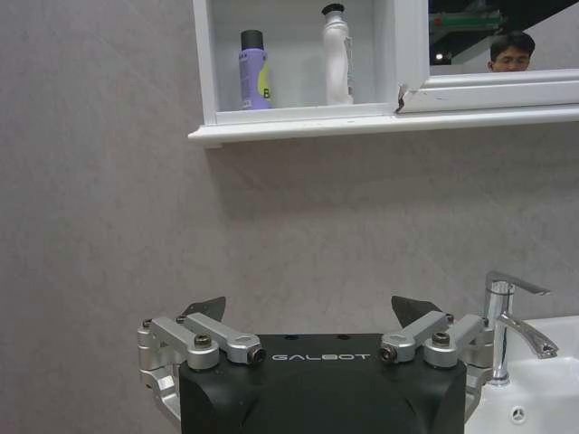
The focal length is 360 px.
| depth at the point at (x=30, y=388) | 24.8 in. |
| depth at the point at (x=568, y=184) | 25.4 in. |
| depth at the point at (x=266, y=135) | 19.0 in. |
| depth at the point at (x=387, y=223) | 24.9 in. |
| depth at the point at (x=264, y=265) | 24.7 in. |
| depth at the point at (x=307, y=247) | 24.7 in. |
